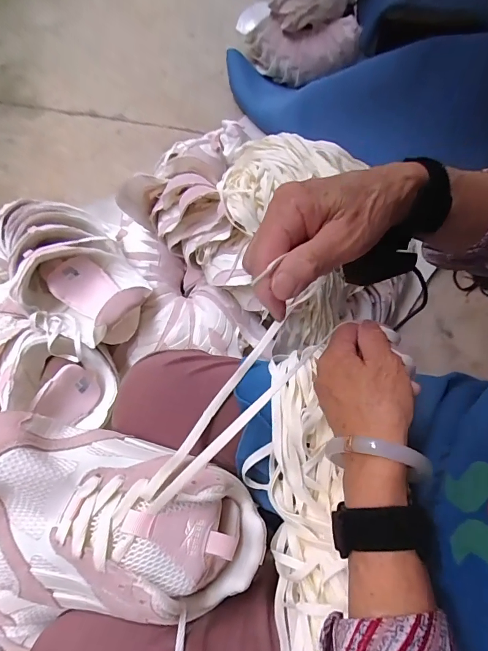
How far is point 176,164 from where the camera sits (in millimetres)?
768

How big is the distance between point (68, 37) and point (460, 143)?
4.995 ft

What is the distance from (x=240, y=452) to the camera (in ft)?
1.106

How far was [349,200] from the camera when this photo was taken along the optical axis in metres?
0.228

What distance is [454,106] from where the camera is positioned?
1345 millimetres

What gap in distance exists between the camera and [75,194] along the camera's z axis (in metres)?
1.205

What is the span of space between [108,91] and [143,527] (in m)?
1.575

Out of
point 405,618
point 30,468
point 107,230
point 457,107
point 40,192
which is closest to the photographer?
point 405,618

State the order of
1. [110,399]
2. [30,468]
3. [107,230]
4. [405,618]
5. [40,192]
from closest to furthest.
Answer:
[405,618] < [30,468] < [110,399] < [107,230] < [40,192]

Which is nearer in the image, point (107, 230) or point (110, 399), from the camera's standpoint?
point (110, 399)

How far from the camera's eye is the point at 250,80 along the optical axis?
54.75 inches

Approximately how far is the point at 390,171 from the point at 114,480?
11.43 inches

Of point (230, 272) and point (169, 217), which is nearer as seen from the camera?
point (230, 272)

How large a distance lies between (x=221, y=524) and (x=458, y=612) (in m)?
0.181

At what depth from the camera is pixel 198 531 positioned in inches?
11.11

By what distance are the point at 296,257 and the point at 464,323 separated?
826 millimetres

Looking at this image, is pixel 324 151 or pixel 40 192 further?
pixel 40 192

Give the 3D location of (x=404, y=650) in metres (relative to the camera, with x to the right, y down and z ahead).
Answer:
(0.075, 0.153, 0.162)

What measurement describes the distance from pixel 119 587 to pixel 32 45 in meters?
2.007

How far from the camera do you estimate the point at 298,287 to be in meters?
0.228

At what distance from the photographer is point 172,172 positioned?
77.9 cm

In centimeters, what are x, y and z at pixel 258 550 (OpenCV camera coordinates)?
(1.4, 19.5, 31.8)

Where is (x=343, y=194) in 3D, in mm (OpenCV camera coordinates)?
(61, -78, 228)
